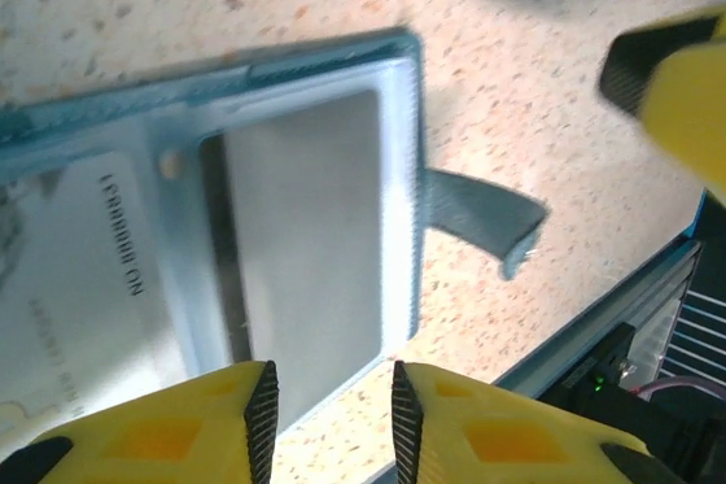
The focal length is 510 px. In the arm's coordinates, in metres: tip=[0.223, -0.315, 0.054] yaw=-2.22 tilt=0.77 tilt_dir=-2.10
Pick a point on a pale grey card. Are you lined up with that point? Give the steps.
Pale grey card: at (302, 235)
Where the gripper would land, going straight down: (239, 315)
Offset right in the picture ≈ 0.019 m
Offset up in the picture ≈ 0.013 m
Picture right, in the arm's axes = (cos(yaw), sin(yaw)) = (cos(-2.22), sin(-2.22)) = (-0.605, -0.797)
Picture up, in the arm's axes = (-sin(yaw), cos(yaw)) = (0.797, -0.605)
Move = offset right * picture right + offset up * picture up = 0.019 * (-0.605, -0.797) + 0.013 * (0.797, -0.605) = (-0.001, -0.023) m
Target = tip + move = (0.223, -0.315) + (-0.001, -0.023) = (0.222, -0.338) m
Distance to move = sqrt((-0.001)^2 + (-0.023)^2) = 0.023 m
Lined up (within 0.02 m)? 0.023 >= 0.02, so no
